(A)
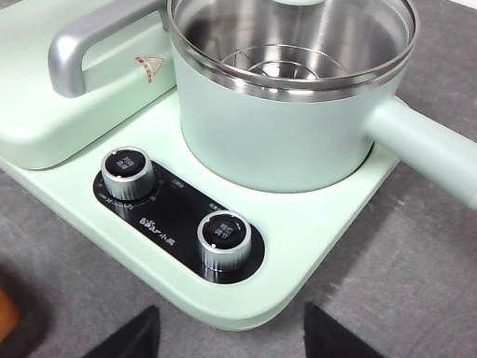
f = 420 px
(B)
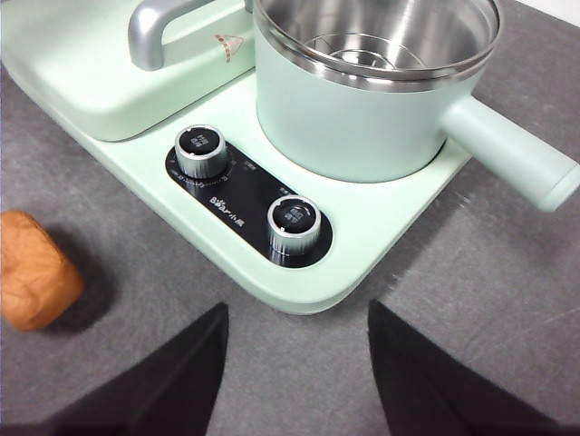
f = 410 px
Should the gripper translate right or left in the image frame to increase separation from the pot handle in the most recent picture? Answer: Left.
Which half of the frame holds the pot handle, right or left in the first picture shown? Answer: Right.
